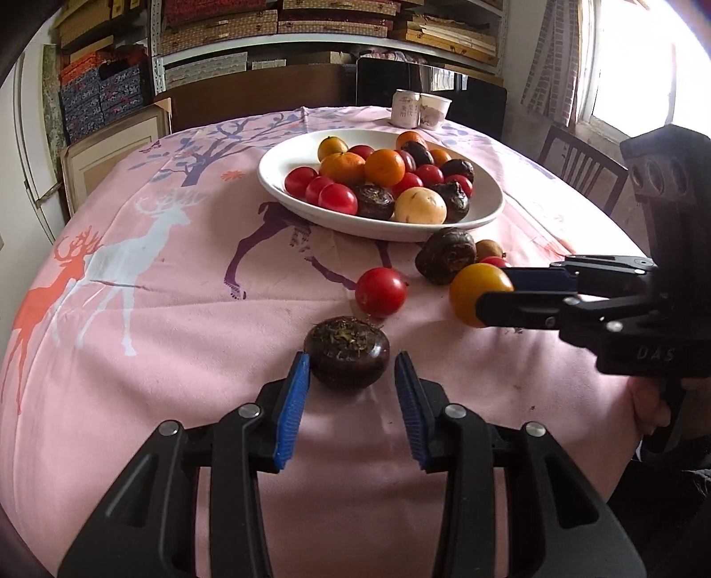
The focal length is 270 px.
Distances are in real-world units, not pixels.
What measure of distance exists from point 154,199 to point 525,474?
395 millimetres

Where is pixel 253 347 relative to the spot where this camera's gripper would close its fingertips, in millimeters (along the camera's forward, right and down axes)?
(14, -55, -4)

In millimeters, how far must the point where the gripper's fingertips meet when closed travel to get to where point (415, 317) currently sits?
57

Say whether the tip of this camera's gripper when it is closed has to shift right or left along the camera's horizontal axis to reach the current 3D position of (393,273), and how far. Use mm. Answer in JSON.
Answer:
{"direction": "right", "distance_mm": 24}

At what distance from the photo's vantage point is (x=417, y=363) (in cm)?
14.3

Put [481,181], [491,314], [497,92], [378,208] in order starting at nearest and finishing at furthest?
[491,314] < [378,208] < [481,181] < [497,92]

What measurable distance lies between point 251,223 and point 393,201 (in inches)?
4.97

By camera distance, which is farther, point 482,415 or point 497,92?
point 497,92

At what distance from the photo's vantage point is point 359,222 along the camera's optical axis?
177 mm

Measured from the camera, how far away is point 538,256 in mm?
222

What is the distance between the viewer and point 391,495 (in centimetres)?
9.0

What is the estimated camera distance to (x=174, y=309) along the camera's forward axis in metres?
0.158

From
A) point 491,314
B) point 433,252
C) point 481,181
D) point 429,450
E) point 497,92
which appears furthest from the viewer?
point 497,92

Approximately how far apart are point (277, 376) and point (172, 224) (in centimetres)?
20.2

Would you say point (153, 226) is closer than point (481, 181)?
Yes

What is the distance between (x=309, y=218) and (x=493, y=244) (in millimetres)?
145

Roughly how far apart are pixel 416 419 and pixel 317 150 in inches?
12.98

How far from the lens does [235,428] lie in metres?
0.066

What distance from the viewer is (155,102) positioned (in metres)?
0.734

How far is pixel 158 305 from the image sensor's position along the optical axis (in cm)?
15.9

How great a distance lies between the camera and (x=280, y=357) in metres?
0.142

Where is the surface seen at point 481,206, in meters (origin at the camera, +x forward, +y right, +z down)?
(0.246, 0.131, -0.087)

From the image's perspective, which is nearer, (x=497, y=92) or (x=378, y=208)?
(x=378, y=208)

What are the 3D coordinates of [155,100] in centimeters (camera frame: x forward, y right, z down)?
(75.0, -88.5, -86.5)

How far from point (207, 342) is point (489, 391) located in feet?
0.529

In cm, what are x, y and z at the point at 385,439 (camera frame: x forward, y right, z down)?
(11.1, 1.5, 6.6)

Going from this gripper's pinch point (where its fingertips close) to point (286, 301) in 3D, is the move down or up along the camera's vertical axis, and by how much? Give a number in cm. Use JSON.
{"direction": "up", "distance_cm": 3.0}
